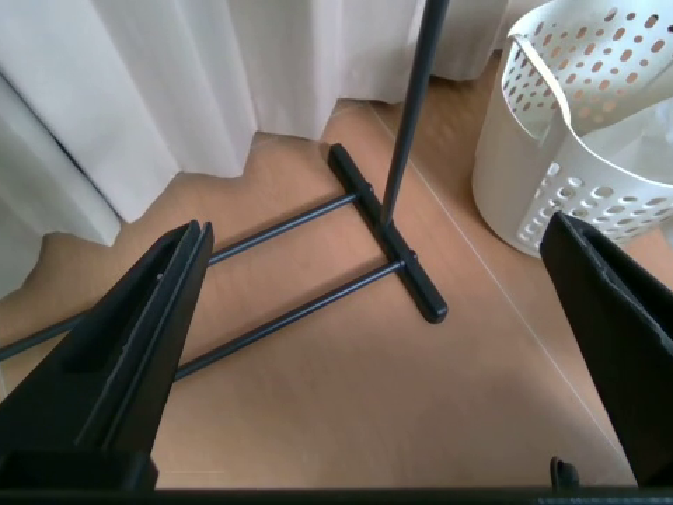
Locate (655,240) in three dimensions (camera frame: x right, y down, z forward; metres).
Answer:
(0.605, -0.023, 0.863)

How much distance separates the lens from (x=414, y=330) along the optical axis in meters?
0.807

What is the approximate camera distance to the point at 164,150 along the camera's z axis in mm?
818

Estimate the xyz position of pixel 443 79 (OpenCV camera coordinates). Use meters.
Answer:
(0.250, -0.407, 1.076)

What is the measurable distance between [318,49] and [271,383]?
0.554 m

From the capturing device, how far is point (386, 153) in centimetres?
97.5

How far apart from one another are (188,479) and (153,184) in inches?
19.92

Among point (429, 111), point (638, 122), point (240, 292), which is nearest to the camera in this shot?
point (638, 122)

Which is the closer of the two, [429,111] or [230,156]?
[230,156]

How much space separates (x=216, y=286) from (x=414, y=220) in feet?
1.304

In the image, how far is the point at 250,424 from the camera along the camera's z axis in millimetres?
741

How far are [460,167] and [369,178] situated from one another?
196mm

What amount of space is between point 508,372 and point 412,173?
0.431 metres

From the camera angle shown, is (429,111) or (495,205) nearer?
(495,205)

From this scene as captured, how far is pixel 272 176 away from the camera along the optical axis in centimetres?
94.7

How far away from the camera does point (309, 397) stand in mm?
758

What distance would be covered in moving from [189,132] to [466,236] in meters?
0.538

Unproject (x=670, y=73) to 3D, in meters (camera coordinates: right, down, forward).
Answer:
(0.596, -0.319, 0.810)

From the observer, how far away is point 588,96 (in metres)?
0.917

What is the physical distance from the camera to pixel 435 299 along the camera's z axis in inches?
31.38

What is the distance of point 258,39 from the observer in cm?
72.8

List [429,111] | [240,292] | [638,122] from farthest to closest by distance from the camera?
[429,111]
[240,292]
[638,122]

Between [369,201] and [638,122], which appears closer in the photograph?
[638,122]
